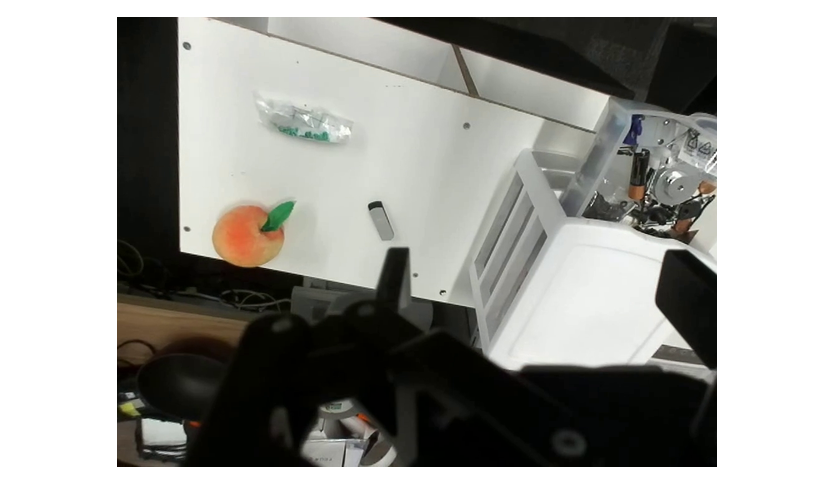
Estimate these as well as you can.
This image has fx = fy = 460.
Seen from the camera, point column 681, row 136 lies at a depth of 40cm.
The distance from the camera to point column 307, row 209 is 58cm.
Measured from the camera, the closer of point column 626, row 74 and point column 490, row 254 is point column 490, row 254.
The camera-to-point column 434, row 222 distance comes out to 59cm.
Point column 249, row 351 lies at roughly 10cm from the camera.
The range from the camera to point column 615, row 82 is 85cm.
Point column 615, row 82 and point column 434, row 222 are 52cm apart.
